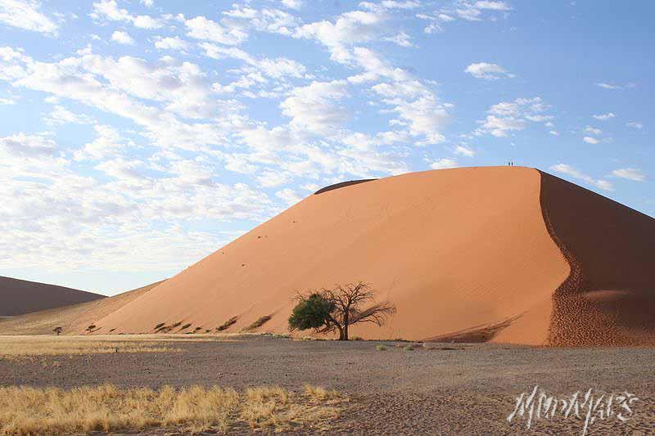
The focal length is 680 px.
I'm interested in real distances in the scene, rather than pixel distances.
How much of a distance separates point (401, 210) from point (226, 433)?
38642 millimetres

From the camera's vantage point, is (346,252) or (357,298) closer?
(357,298)

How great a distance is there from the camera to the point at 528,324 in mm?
27688

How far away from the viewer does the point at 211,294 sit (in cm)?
4906

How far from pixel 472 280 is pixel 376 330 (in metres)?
5.30

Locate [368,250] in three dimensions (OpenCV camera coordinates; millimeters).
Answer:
(2568, 2075, 42906)

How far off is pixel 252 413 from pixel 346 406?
1.56 m

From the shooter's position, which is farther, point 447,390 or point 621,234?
point 621,234

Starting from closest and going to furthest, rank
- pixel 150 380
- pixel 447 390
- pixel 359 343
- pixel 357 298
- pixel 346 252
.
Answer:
1. pixel 447 390
2. pixel 150 380
3. pixel 359 343
4. pixel 357 298
5. pixel 346 252

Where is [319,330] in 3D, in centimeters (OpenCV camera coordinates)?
(-40, 578, 3488)

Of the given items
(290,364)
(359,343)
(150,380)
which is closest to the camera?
(150,380)

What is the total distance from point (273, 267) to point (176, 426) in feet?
127

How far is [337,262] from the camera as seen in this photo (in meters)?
43.3

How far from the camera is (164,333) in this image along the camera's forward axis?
45.4 metres

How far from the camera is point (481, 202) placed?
42.1 meters

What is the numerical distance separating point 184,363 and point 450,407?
11352 mm

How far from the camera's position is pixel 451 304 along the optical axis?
31969mm

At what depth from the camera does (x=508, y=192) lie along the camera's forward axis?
4138 centimetres

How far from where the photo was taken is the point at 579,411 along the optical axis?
31.8 ft

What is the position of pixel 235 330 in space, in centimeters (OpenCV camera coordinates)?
(-550, 675, 4044)

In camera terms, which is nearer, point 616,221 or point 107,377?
point 107,377

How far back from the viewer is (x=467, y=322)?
98.1 ft

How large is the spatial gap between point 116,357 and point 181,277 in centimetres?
3727
